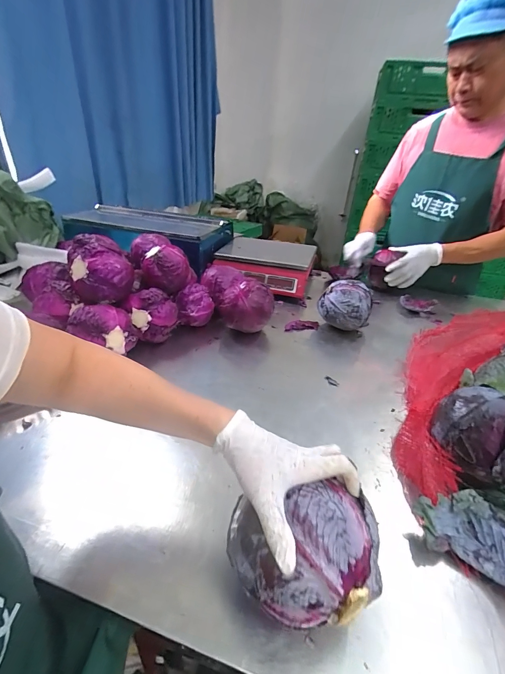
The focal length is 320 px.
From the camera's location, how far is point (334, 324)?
0.79 m

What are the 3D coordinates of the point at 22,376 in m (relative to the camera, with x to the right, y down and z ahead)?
(-0.212, 0.036, 0.295)

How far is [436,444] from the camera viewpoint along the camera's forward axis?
0.44 meters

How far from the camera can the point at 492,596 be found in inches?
13.27

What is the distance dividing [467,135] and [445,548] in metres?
0.81

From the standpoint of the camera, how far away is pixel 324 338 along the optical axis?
2.492 ft

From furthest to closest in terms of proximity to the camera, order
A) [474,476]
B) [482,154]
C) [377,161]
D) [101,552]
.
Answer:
[377,161]
[482,154]
[474,476]
[101,552]

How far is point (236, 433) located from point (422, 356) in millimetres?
543

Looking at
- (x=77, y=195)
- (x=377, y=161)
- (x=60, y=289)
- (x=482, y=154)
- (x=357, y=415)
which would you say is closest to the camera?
(x=357, y=415)

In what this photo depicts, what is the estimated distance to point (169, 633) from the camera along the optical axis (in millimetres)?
306

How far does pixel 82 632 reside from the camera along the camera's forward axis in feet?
1.10

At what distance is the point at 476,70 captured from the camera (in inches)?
23.12

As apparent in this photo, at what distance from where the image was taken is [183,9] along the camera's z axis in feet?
3.65

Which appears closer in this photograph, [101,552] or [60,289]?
[101,552]

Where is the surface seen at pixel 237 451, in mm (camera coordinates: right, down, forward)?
(-14, 107, 297)

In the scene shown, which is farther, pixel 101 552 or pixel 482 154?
pixel 482 154

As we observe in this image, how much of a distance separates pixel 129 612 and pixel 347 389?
1.512 feet

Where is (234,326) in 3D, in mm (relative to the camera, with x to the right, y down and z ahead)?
(-40, -23, 735)

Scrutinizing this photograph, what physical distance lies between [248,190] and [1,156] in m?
1.71

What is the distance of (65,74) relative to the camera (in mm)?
943

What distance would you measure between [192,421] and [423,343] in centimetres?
57.2

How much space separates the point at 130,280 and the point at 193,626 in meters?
0.53

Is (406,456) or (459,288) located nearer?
(406,456)
